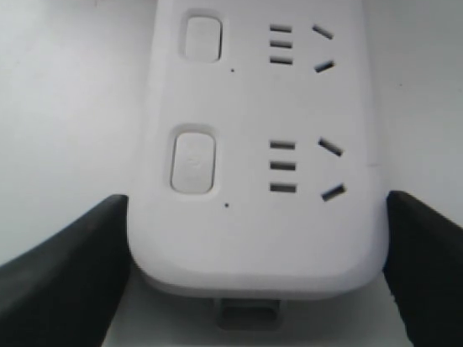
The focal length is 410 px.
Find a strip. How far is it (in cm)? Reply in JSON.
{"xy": [255, 233], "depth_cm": 9.9}
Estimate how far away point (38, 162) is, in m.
0.135
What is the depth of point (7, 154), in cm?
13.5
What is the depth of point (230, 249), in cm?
9.7
